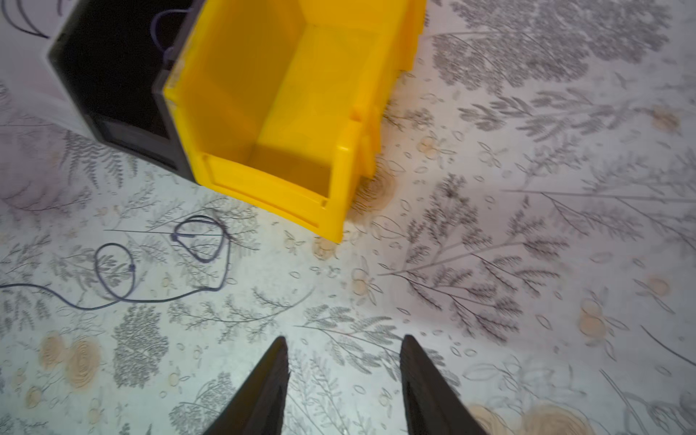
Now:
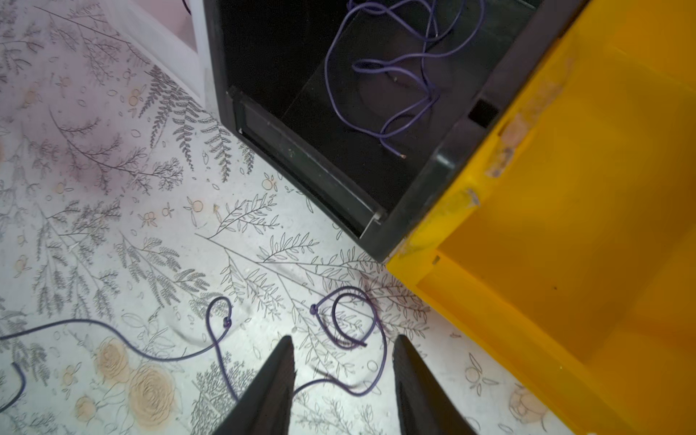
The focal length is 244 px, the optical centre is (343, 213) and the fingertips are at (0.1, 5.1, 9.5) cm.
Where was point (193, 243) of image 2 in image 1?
[103, 237]
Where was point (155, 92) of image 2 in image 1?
[68, 149]
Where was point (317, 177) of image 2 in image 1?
[152, 146]
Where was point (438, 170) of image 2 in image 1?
[159, 98]
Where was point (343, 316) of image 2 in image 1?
[206, 242]
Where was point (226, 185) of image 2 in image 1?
[121, 189]
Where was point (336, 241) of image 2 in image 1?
[195, 195]
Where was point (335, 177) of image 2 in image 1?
[155, 140]
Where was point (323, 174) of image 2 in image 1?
[151, 142]
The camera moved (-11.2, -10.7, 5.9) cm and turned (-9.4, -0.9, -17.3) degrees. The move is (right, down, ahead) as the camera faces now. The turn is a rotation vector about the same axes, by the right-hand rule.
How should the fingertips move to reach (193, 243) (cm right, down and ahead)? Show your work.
Match in image 1: (103, 237)
Lens distortion: small
Corrected for the turn = (103, 237) rotated by (9.4, 0.9, 17.3) degrees = (115, 125)
Disparity in y = 125 - 243 = -118 px
Pixels from centre = 125 - 213 = -88 px
Depth = (focal length · move down - pixels from centre · move ahead) / disparity = (244 · (-10.7) - (-88) · 5.9) / (-118) = (-2610.8 - (-519.2)) / (-118) = -2091.6 / (-118) = 17.7 cm
Right of the camera = (x - centre x) · depth / focal length = (193 - 343) · 17.7 / 244 = -10.9 cm
Down from the camera = (y - centre y) · depth / focal length = (243 - 213) · 17.7 / 244 = 2.2 cm
From the fingertips = (right, down, depth) - fingertips = (-10.9, 2.2, 17.7) - (0.1, 5.1, 9.5) = (-11.0, -2.9, 8.2) cm
Between the fingers? no
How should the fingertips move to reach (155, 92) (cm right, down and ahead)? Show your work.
Match in image 1: (68, 149)
Lens distortion: small
Corrected for the turn = (68, 149) rotated by (9.4, 0.9, 17.3) degrees = (92, 19)
Disparity in y = 19 - 92 = -73 px
Pixels from centre = 19 - 213 = -194 px
Depth = (focal length · move down - pixels from centre · move ahead) / disparity = (244 · (-10.7) - (-194) · 5.9) / (-73) = (-2610.8 - (-1144.6)) / (-73) = -1466.2 / (-73) = 20.1 cm
Right of the camera ≈ -15.6 cm
Down from the camera ≈ -9.2 cm
From the fingertips = (right, down, depth) - fingertips = (-15.6, -9.2, 20.1) - (0.1, 5.1, 9.5) = (-15.7, -14.3, 10.6) cm
Between the fingers? no
